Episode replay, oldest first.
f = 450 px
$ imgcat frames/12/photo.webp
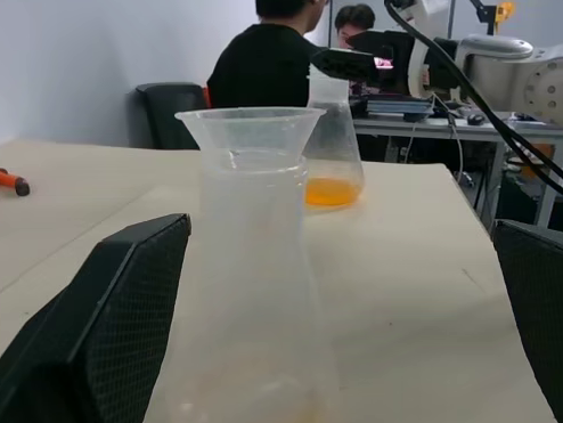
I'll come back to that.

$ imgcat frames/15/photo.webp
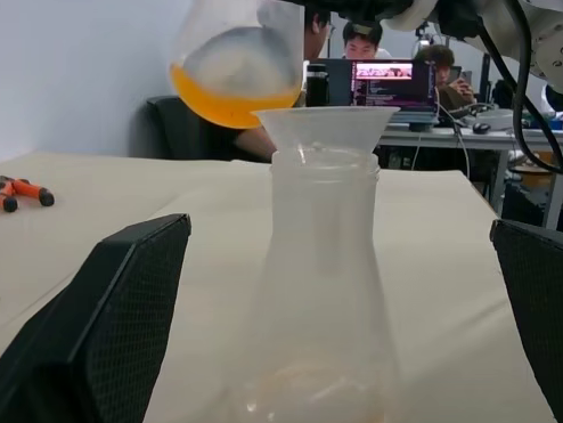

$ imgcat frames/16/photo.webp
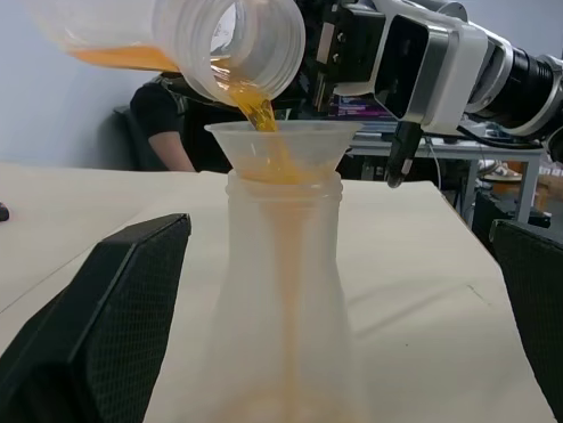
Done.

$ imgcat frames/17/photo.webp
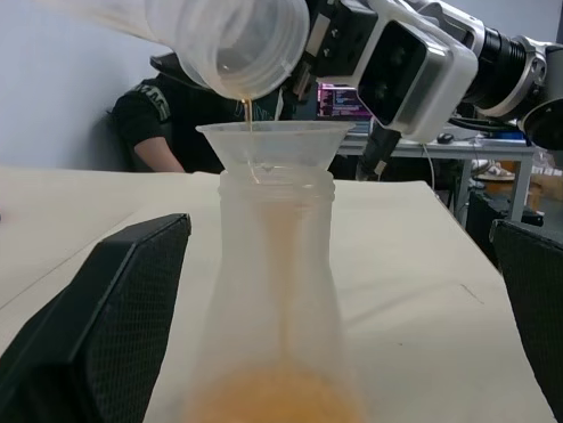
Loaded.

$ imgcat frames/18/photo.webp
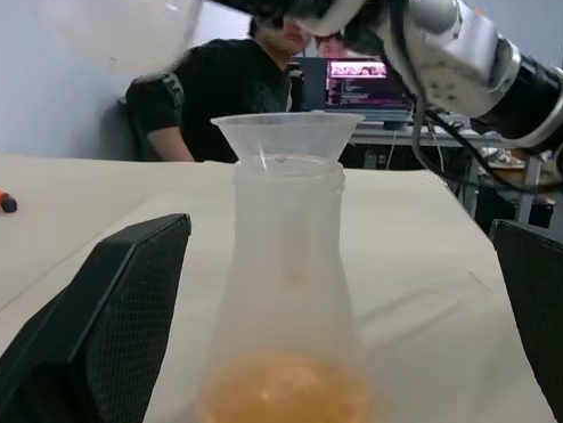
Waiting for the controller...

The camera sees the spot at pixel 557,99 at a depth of 31.0cm.
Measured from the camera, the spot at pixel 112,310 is 6.5cm away.
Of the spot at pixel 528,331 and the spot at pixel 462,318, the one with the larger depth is the spot at pixel 462,318.
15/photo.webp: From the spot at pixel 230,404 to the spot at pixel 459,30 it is 25.2cm.
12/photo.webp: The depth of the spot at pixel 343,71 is 39.0cm.
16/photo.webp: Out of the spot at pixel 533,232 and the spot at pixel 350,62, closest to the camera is the spot at pixel 533,232.
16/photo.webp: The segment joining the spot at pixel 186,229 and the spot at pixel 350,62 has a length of 13.2cm.
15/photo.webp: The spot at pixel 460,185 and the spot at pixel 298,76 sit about 50.7cm from each other.
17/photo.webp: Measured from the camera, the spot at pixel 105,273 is 6.9cm away.
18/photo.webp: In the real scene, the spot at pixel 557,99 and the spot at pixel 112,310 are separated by 34.6cm, point to point.
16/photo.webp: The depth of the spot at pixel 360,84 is 21.4cm.
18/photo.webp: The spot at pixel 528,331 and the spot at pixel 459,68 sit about 24.0cm from each other.
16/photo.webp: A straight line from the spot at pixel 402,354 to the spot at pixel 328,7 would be 23.6cm long.
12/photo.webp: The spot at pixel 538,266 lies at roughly 7.9cm from the camera.
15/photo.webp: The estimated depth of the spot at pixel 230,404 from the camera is 25.2cm.
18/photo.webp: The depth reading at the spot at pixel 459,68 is 28.3cm.
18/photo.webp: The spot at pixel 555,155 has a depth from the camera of 33.7cm.
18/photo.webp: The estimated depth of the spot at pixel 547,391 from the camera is 7.6cm.
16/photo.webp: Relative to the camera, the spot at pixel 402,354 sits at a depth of 31.4cm.
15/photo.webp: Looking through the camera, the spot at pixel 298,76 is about 28.1cm away.
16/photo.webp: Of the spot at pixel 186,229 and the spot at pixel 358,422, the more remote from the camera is the spot at pixel 358,422.
